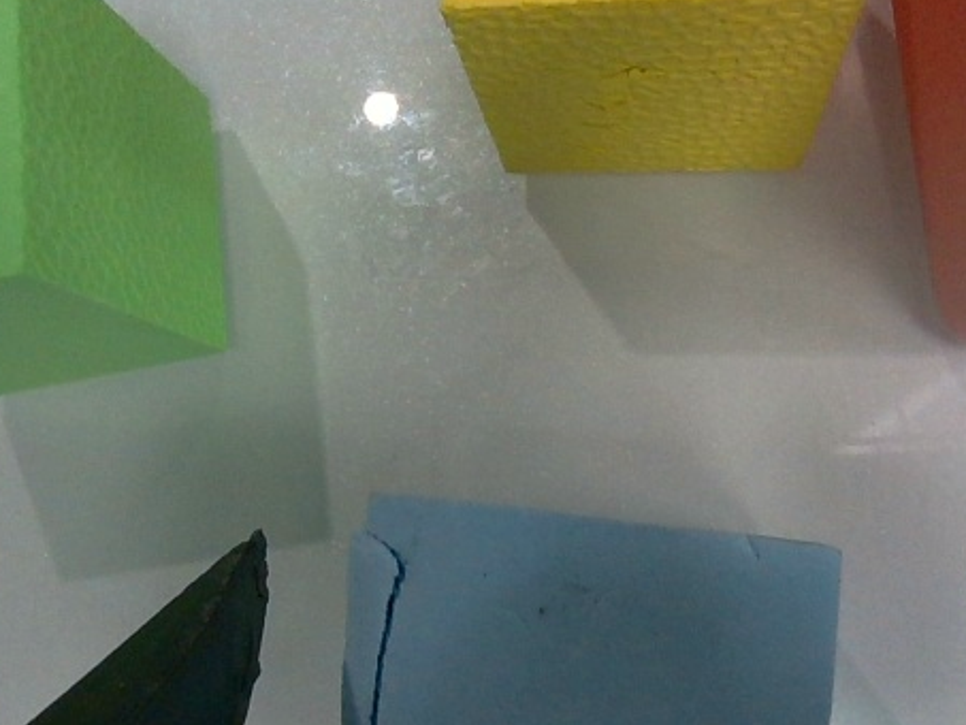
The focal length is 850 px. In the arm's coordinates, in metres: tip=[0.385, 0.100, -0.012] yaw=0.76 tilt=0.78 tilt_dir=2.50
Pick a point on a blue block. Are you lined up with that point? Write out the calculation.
Blue block: at (583, 679)
Spot straight below the gripper: (583, 553)
Gap right in the picture ≈ 0.000 m
Gap up in the picture ≈ -0.015 m
Picture right, in the arm's axes = (cos(yaw), sin(yaw)) = (cos(0.76), sin(0.76)) = (0.725, 0.689)
Picture up, in the arm's axes = (-sin(yaw), cos(yaw)) = (-0.689, 0.725)
Move = gap right × picture right + gap up × picture up = 0.000 × (0.725, 0.689) + (-0.015) × (-0.689, 0.725) = (0.010, -0.011) m
Target = tip + move = (0.385, 0.100) + (0.010, -0.011) = (0.395, 0.089) m
Distance to move = √(0.010² + (-0.011)²) = 0.015 m
Lined up (within 0.02 m)? 0.015 < 0.02, so yes
